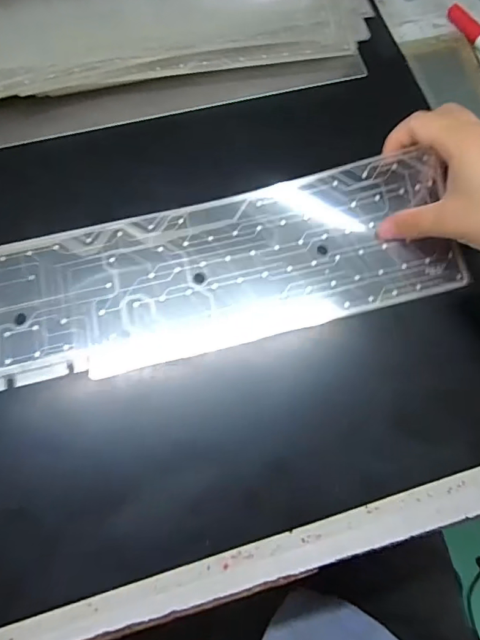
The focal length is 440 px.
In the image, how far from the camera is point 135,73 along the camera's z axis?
34.7 cm

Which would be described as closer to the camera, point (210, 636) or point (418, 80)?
point (418, 80)

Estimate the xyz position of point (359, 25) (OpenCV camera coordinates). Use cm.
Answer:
(10.4, -25.9, 35.4)

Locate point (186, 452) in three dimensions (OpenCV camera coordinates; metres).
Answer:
(-0.033, 0.084, 0.301)

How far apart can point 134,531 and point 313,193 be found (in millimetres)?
258

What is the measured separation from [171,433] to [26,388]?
100mm

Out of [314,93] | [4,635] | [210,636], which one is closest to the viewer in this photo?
[4,635]

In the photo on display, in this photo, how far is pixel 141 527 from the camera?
29.3 centimetres

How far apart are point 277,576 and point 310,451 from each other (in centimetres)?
7.1

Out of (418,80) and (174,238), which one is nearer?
(174,238)

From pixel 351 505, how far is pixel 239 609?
0.255 m

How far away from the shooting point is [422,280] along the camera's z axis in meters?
0.317

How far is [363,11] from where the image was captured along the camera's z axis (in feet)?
1.163

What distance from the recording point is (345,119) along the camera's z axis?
37.3 cm

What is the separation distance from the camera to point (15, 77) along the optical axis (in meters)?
0.338

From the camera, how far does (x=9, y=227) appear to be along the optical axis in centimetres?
38.5

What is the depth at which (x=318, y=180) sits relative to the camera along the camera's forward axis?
0.328 meters

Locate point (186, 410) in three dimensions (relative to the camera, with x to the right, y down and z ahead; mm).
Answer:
(-34, 58, 305)

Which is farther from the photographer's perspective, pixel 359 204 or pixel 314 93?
pixel 314 93

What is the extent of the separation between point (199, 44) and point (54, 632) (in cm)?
39.7

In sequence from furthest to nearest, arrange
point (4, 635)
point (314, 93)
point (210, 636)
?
point (210, 636)
point (314, 93)
point (4, 635)

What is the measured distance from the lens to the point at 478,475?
0.942 ft

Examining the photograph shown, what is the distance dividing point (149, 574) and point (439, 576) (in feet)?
1.135
